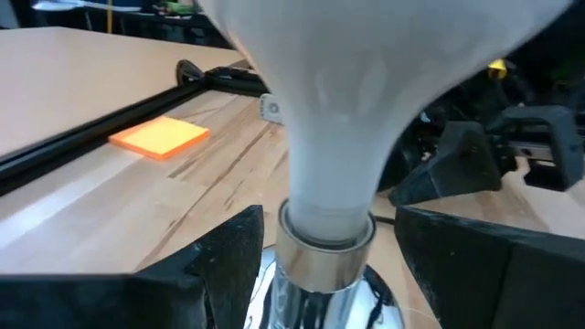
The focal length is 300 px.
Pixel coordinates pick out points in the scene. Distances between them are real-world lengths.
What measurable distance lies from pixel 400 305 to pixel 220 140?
0.841 ft

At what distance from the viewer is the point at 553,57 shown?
22.5 centimetres

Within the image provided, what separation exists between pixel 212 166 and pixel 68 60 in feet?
1.753

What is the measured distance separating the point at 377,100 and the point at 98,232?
0.221 metres

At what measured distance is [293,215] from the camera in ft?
0.330

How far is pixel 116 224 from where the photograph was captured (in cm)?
21.8

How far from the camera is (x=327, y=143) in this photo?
0.262ft

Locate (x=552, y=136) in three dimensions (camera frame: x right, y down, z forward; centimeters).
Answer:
(15.8, -1.8, 17.9)

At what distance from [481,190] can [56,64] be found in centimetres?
73.5

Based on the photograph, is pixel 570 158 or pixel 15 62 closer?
pixel 570 158

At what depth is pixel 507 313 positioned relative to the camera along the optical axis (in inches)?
2.36

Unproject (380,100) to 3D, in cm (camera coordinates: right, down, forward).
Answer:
(2.0, -1.6, 6.9)

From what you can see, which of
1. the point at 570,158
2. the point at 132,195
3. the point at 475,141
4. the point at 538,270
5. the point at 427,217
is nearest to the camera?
the point at 538,270

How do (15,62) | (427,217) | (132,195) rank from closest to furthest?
1. (427,217)
2. (132,195)
3. (15,62)

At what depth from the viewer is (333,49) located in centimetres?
6.0

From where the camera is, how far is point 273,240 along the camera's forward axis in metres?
0.217

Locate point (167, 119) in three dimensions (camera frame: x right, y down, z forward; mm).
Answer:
(-161, -60, 374)

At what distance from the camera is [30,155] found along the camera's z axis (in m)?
0.255

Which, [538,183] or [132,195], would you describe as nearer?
[538,183]

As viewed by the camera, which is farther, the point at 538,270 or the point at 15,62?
the point at 15,62

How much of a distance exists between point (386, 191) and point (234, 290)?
23.0 cm

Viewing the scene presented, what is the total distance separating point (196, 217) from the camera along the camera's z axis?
23.2 centimetres
